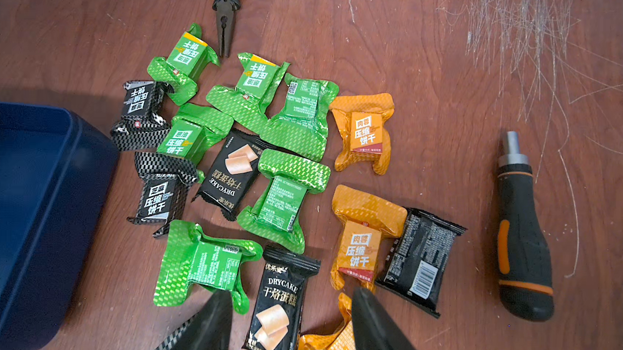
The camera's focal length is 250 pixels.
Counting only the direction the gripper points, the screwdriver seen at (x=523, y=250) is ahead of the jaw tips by 3.5in.
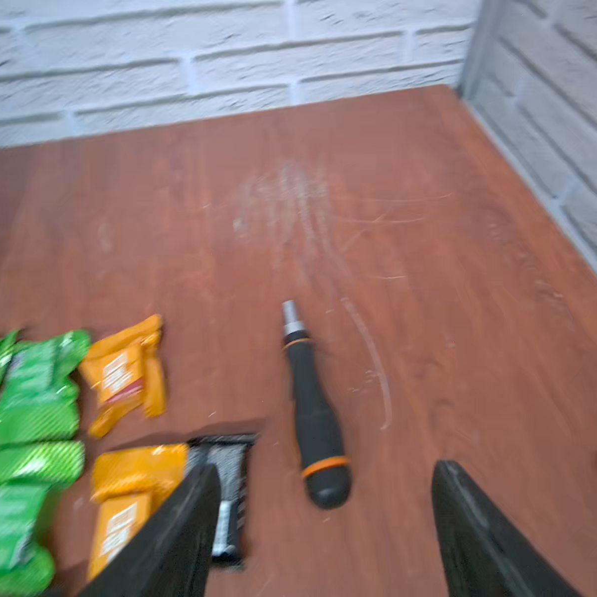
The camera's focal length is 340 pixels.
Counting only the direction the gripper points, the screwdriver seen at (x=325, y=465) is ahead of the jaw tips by 3.4in.
